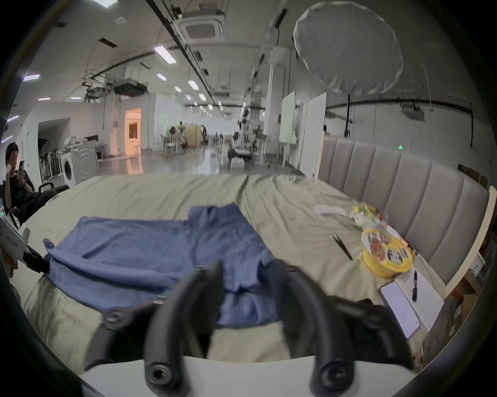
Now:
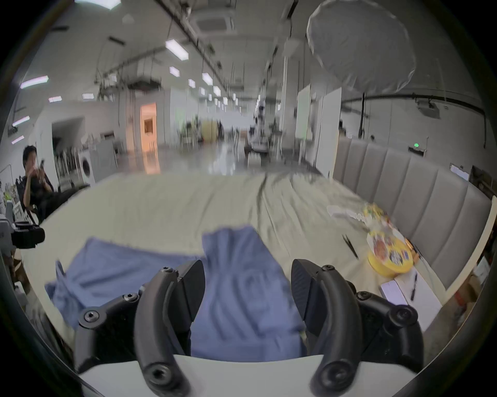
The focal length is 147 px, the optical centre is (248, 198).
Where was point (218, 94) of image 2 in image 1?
[204, 99]
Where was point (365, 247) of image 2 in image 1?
[360, 247]
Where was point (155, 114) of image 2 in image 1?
[140, 119]
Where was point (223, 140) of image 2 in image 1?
[207, 145]
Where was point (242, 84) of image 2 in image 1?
[228, 91]
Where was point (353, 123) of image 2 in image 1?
[338, 127]
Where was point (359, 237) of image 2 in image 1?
[351, 236]
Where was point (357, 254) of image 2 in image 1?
[351, 255]
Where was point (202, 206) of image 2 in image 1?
[175, 206]
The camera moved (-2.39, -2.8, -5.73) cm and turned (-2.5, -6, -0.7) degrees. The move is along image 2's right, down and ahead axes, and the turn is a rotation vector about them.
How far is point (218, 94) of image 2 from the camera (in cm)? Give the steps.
In image 1: (204, 99)
Lens distortion: too large to triangulate
Depth by eye ~ 606.2 cm
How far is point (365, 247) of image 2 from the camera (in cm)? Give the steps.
In image 1: (360, 247)
Lens distortion: too large to triangulate
Depth by eye ~ 38.2 cm
